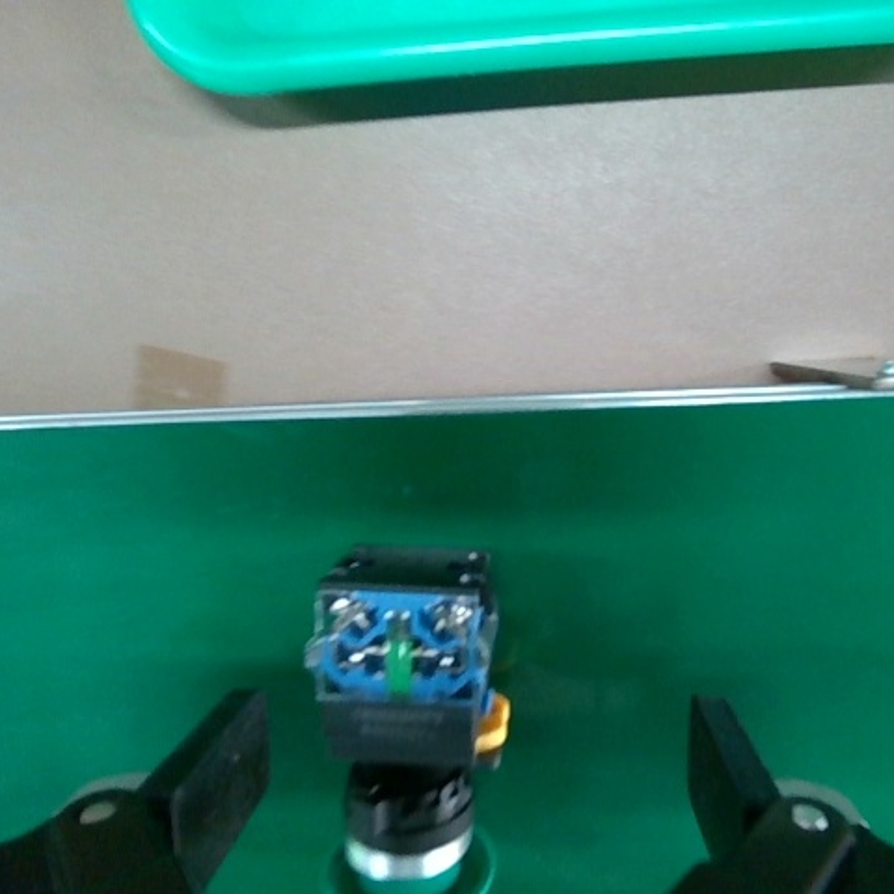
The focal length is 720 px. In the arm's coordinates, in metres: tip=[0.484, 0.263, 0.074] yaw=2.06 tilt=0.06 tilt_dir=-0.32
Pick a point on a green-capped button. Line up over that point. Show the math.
Green-capped button: pixel (401, 673)
Going straight down, the gripper lands at: (484, 712)
Offset right in the picture: about -0.013 m
Offset up in the picture: about 0.020 m
Picture right, in the arm's axes = (cos(yaw), sin(yaw)) = (cos(2.06), sin(2.06)) = (-0.470, 0.883)
Picture up, in the arm's axes = (-sin(yaw), cos(yaw)) = (-0.883, -0.470)
Move = offset right * picture right + offset up * picture up = -0.013 * (-0.470, 0.883) + 0.020 * (-0.883, -0.470) = (-0.012, -0.021) m
New position = tip + move = (0.484, 0.263) + (-0.012, -0.021) = (0.472, 0.242) m
Length of the move = sqrt((-0.012)^2 + (-0.021)^2) = 0.024 m
Lined up before moving (within 0.02 m)? 0.024 >= 0.02, so no
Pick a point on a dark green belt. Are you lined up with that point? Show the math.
Dark green belt: pixel (826, 596)
Going straight down, the gripper lands at: (484, 712)
Offset right in the picture: about 0.079 m
Offset up in the picture: about 0.025 m
Picture right, in the arm's axes = (cos(yaw), sin(yaw)) = (cos(2.06), sin(2.06)) = (-0.470, 0.883)
Picture up, in the arm's axes = (-sin(yaw), cos(yaw)) = (-0.883, -0.470)
Move = offset right * picture right + offset up * picture up = 0.079 * (-0.470, 0.883) + 0.025 * (-0.883, -0.470) = (-0.059, 0.058) m
New position = tip + move = (0.484, 0.263) + (-0.059, 0.058) = (0.425, 0.321) m
Length of the move = sqrt((-0.059)^2 + 0.058^2) = 0.083 m
Lined up (within 0.02 m)? 0.083 >= 0.02, so no
